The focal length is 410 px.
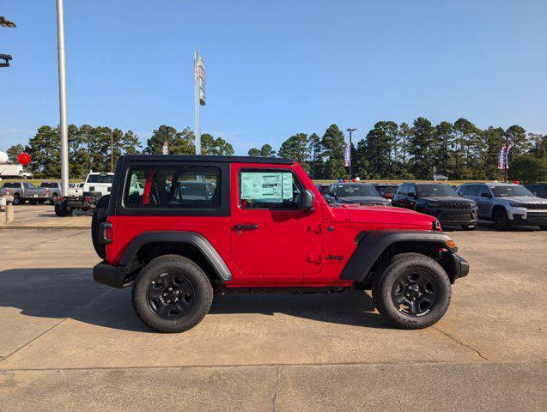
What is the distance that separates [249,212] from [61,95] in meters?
16.5

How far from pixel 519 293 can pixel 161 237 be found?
5210mm

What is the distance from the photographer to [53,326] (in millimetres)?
4707

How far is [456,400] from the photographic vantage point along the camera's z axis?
3053 millimetres

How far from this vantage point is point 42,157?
65.1 metres

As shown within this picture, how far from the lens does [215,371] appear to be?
3.56 meters

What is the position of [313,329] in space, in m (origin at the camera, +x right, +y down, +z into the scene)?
(0.45, 1.38, 4.60)

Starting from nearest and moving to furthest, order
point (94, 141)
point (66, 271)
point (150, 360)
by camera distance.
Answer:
point (150, 360)
point (66, 271)
point (94, 141)

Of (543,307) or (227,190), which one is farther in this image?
(543,307)

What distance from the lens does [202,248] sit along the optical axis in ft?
14.3

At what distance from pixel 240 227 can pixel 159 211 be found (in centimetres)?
91

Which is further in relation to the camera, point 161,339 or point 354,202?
point 354,202

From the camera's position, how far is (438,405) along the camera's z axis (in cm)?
299

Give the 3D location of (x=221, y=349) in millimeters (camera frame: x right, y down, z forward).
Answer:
(-516, 1417, 4035)

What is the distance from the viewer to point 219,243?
4492 mm

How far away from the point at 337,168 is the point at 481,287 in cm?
7142

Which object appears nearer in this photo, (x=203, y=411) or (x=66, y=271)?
(x=203, y=411)

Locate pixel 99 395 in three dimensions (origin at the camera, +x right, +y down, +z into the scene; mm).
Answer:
(-1341, 1457, 3150)

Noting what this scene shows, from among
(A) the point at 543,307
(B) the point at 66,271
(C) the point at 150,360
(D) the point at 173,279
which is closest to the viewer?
(C) the point at 150,360

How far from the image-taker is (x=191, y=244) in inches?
173

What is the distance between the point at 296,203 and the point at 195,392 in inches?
86.7

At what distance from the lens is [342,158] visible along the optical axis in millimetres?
78625

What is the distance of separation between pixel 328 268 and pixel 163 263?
1.81 metres
